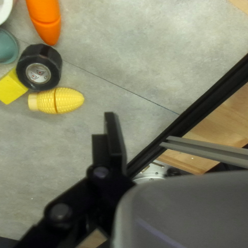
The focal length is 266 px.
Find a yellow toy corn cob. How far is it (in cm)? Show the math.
Position in the image: (56, 99)
Opposite edges: (28, 100), (84, 100)
Size in the image = 84 − 28 = 56 px
Real size ≈ 8.0 cm
Depth = focal length × real size ÷ size in the image = 266 × 8.0 ÷ 56 = 38.0 cm
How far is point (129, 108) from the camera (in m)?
0.416
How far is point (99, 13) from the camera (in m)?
0.314
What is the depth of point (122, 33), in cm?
33.0
